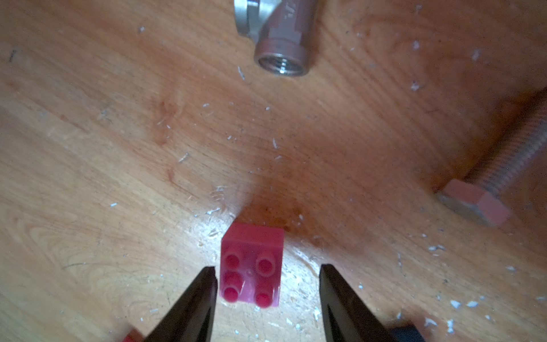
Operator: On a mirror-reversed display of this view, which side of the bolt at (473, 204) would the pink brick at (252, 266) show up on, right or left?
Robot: right
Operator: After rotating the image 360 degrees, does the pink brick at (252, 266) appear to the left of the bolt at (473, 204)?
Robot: yes
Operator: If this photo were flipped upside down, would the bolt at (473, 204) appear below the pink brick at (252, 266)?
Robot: yes
